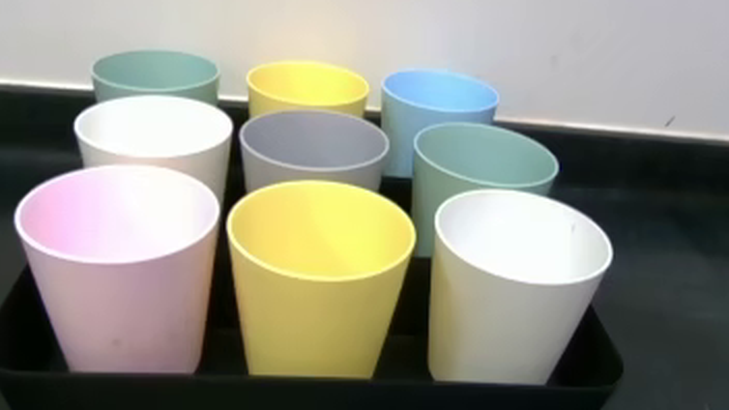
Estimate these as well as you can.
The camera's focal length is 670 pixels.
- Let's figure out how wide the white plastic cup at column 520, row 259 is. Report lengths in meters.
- About 0.061 m across.
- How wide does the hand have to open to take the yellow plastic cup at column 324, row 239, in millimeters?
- Around 62 mm across.
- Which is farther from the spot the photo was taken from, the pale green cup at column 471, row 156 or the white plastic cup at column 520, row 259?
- Farther: the pale green cup
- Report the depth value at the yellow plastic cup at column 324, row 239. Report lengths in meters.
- Maybe 0.291 m.
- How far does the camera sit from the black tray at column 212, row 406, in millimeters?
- Estimated at 264 mm.
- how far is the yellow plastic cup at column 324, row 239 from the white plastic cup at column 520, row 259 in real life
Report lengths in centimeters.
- It comes to 8.9 cm.
